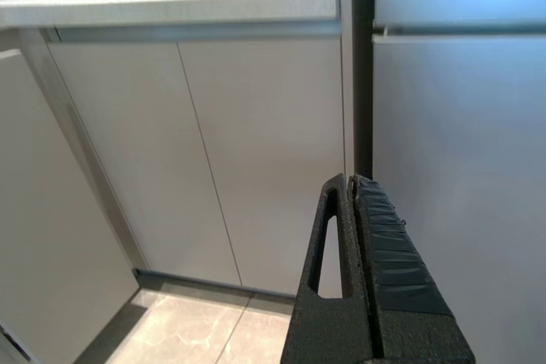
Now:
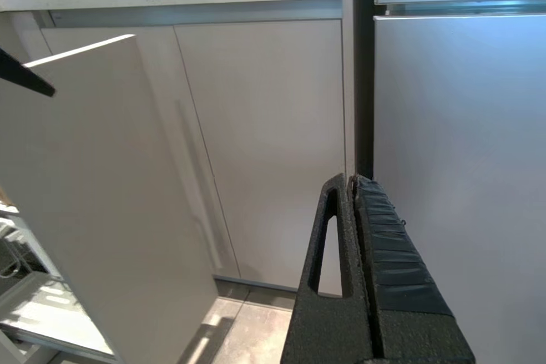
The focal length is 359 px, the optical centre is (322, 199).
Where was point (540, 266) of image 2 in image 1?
[535, 275]
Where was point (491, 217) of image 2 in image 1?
[487, 229]
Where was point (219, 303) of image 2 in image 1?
[220, 309]
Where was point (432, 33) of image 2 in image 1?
[429, 53]
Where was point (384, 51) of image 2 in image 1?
[382, 70]
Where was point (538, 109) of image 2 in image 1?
[532, 125]
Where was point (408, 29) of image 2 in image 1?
[405, 49]
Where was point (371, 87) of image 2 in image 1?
[370, 103]
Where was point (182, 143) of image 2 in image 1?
[185, 154]
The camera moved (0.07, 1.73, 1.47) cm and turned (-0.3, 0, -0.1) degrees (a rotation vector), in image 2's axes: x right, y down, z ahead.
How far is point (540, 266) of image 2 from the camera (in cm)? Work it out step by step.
Same point in image 1: (535, 275)
Lens distortion: small
Corrected for the turn = (535, 275) rotated by (0.3, 0, 0.1) degrees = (535, 273)
Disparity in y = 273 - 266 = 7 px, too small to triangulate
Depth by eye ≈ 61.2 cm
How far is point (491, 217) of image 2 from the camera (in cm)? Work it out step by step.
Same point in image 1: (487, 229)
Lens distortion: small
Corrected for the turn = (487, 229) rotated by (0.3, 0, 0.1) degrees = (487, 227)
Disparity in y = 227 - 217 = 10 px
Pixels from centre = 227 - 199 = 28 px
Depth = (focal length × move down - pixels from centre × move ahead) / disparity = (359 × 1.73 - 28 × 1.47) / 10 = (621.07 - 41.16) / 10 = 579.91 / 10 = 58.0 cm
